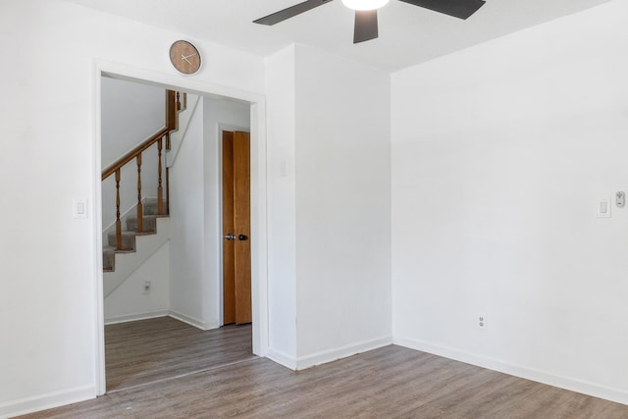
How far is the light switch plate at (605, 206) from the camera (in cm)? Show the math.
Edges: (604, 199), (604, 217)
Actual size ≈ 11.4 cm
Size in the image = 217 - 199 = 18 px
Focal length ≈ 450 px
Depth = focal length × actual size / size in the image = 450 × 11.4 / 18 = 285.0 cm
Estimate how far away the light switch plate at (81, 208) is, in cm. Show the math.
Edges: (80, 198), (80, 218)
Actual size ≈ 12.0 cm
Size in the image = 218 - 198 = 20 px
Depth = focal length × actual size / size in the image = 450 × 12.0 / 20 = 270.0 cm
